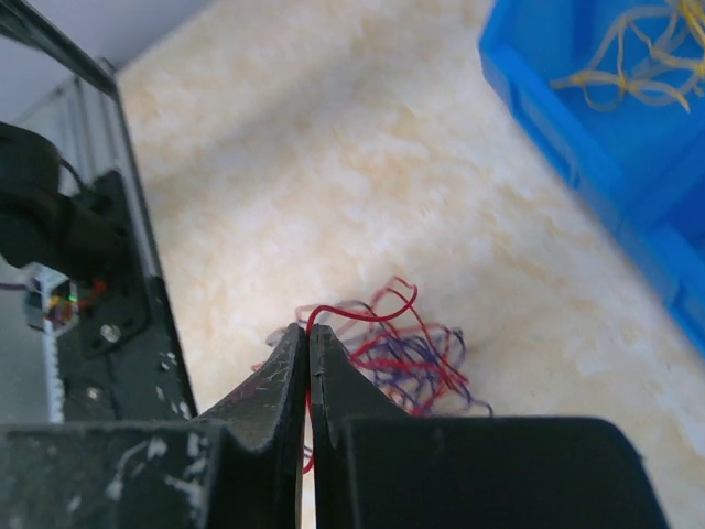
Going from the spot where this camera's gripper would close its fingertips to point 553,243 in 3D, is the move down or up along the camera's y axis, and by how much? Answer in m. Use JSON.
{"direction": "up", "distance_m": 0.035}

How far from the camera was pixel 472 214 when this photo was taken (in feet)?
1.088

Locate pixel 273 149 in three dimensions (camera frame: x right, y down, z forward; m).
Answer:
(-0.071, -0.103, 0.424)

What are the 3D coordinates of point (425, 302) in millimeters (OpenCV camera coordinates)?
(48, 25, 318)

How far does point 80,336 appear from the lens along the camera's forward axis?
40.1 cm

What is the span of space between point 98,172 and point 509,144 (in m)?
0.419

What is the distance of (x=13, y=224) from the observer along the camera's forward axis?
326 mm

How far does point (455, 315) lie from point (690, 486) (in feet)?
0.465

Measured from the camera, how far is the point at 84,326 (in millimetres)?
404

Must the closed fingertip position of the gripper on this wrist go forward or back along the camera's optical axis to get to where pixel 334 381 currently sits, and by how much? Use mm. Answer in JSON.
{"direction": "back", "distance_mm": 53}

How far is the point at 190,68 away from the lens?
1.702 ft

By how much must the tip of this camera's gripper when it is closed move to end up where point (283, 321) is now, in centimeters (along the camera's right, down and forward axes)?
(-3.9, 2.1, 20.3)

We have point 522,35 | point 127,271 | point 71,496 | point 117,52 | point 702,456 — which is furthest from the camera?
point 117,52

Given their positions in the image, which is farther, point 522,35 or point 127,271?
point 127,271

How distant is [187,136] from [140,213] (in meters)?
0.092

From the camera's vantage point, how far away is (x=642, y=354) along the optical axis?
0.264 meters

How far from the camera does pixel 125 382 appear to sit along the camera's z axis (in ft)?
1.231

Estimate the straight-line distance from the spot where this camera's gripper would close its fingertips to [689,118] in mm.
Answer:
181

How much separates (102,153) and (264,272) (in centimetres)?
28.1

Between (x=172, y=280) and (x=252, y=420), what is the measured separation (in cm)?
36.0

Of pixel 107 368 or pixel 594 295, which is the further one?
pixel 107 368

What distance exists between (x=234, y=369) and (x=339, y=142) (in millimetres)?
202

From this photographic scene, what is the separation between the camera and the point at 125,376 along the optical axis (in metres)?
0.378

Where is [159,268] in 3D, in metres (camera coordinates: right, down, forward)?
(-0.174, 0.004, 0.419)

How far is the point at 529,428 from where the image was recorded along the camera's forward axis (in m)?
0.034

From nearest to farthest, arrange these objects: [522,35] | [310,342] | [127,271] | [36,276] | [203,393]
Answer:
[310,342] < [522,35] < [203,393] < [127,271] < [36,276]

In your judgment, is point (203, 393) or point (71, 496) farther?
point (203, 393)
